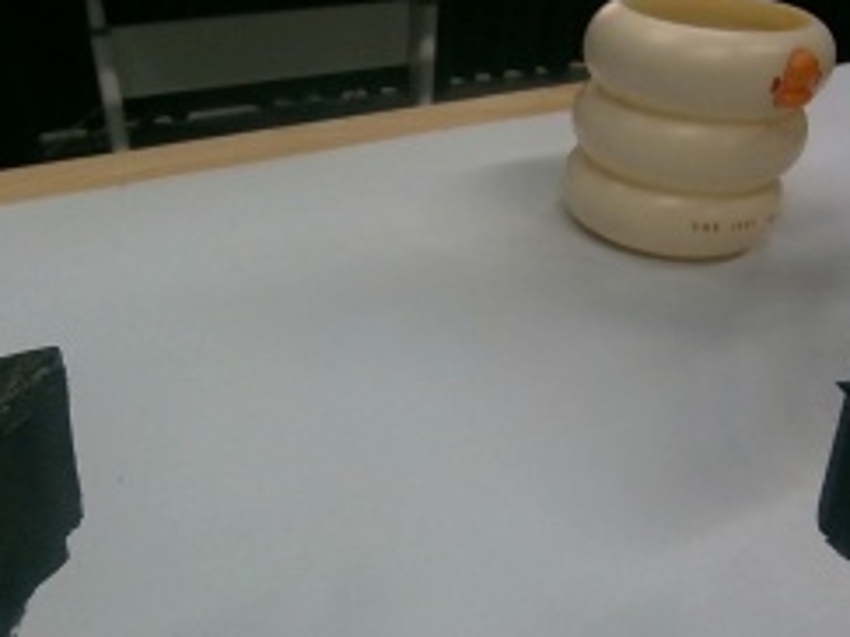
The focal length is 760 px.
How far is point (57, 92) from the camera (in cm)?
164.2
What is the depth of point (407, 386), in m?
0.27
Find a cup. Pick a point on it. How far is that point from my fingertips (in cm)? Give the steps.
Where the fingertips would meet: pixel (442, 404), depth ≈ 11.4 cm
Cup: pixel (708, 64), depth ≈ 29.6 cm
Ahead = object depth - fingertip depth = 29.6 - 11.4 = 18.2 cm
Right of the fingertips ≈ 12.0 cm
Down from the fingertips ≈ -12.1 cm
Straight-line distance = √(ahead² + right² + down²) = √(18.2² + 12.0² + (-12.1)²) = 24.9 cm
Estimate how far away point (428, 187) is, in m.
0.41
